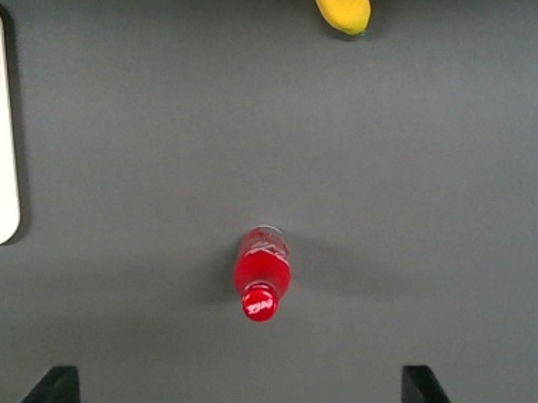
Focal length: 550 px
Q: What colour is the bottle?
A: The bottle is red.
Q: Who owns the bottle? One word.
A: Unknown.
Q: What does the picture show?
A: A red bottle lies on a plain grey surface, with part of a yellow lemon-like object at the top, the edge of a white object at the left, and dark gripper tips at the bottom.
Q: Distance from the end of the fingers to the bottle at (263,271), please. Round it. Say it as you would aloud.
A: thirty-one centimetres
